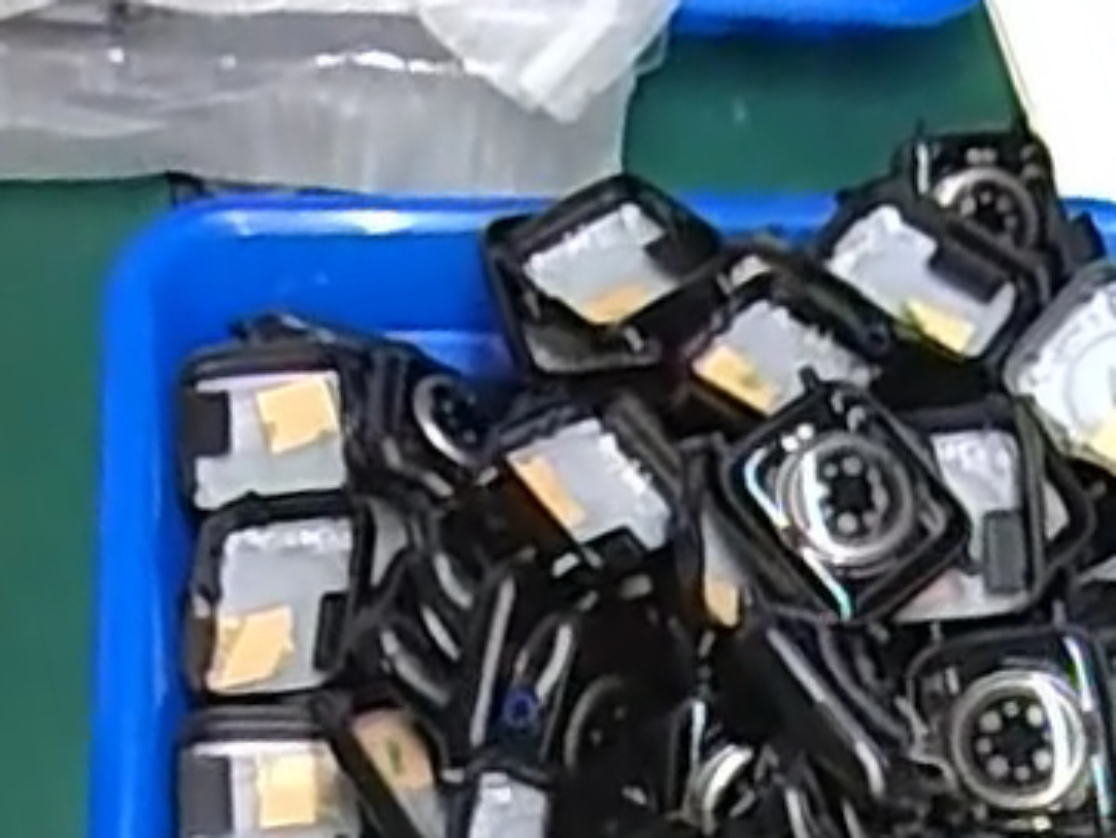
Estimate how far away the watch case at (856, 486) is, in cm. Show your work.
Edge pixels: (764, 421), (907, 599)
Actual span ≈ 4.2 cm
Apparent span = √((907 − 764)² + (599 − 421)²) = 228 px
Focal length ≈ 1950 px
Depth = focal length × actual span ÷ apparent span = 1950 × 4.2 ÷ 228 = 35.9 cm
